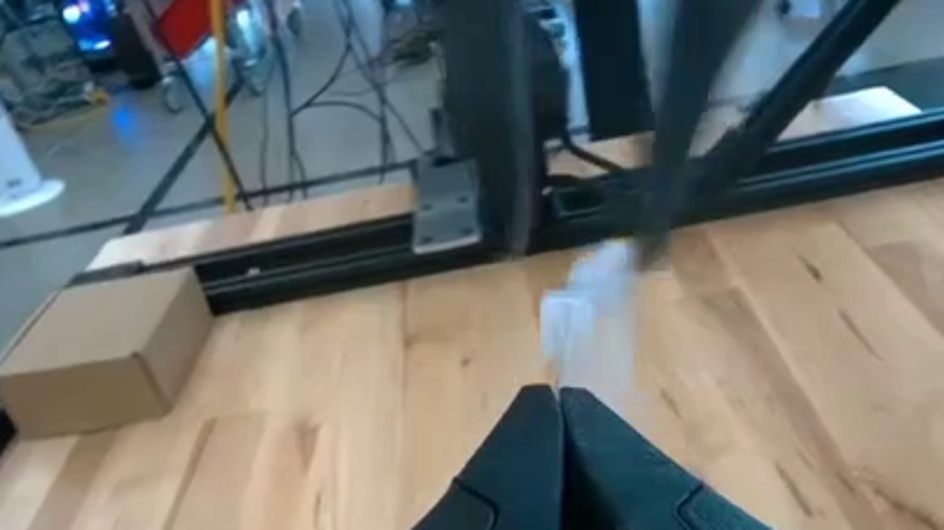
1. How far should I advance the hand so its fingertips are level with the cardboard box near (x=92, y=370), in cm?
32.9 centimetres
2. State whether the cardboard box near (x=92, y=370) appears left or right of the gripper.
left
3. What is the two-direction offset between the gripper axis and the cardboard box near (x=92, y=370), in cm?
26.0 centimetres to the left, 14.8 centimetres down
